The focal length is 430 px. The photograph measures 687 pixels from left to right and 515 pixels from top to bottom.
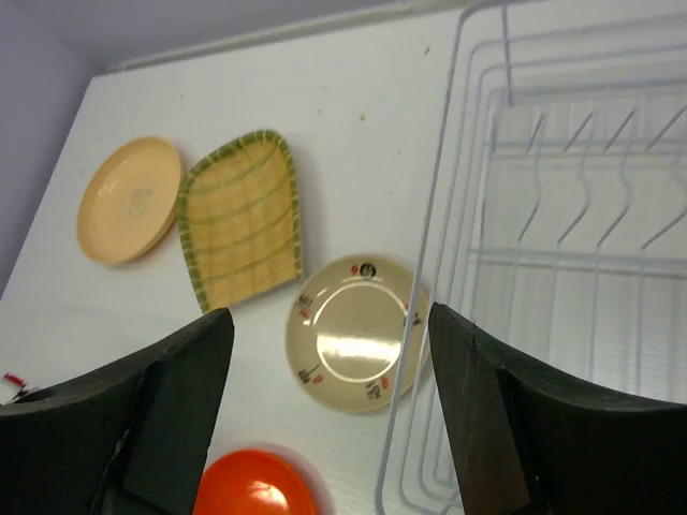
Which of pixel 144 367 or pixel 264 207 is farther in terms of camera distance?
pixel 264 207

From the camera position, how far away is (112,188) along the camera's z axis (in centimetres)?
64.1

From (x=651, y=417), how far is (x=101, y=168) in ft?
2.43

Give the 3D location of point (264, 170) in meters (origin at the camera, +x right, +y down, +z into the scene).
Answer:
(-0.099, -0.111, 0.518)

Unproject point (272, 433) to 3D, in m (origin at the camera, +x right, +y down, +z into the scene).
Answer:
(-0.073, 0.173, 0.422)

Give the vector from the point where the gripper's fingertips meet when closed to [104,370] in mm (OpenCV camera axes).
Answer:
(-46, 4, -59)

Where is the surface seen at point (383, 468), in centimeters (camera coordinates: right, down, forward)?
(3.3, 18.0, 36.5)

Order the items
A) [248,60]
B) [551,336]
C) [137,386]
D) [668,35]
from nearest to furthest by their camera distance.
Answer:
[137,386], [551,336], [668,35], [248,60]

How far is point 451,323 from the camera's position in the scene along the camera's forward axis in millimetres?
120

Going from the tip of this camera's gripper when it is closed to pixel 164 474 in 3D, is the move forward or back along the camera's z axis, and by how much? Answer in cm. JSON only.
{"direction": "back", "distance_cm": 5.7}

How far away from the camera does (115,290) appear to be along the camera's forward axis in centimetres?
57.6

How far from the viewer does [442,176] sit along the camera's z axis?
0.44 m

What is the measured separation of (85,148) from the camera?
0.72 m

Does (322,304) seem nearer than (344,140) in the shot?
Yes

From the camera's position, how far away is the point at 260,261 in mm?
471

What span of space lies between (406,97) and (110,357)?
490 mm

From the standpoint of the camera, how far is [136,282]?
0.56m

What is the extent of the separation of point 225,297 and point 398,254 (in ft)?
0.64

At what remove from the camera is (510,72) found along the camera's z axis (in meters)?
0.44

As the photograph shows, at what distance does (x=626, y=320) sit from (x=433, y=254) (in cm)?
16.9

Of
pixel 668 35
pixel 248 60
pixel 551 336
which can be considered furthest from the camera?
pixel 248 60

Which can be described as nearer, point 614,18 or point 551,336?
point 551,336

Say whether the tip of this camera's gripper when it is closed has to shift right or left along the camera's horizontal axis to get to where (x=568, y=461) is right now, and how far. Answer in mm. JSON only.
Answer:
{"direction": "right", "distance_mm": 35}

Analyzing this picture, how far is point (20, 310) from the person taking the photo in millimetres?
645

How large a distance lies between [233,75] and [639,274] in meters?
0.57

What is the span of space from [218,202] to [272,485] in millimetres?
330

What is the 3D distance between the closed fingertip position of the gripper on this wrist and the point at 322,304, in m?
0.29
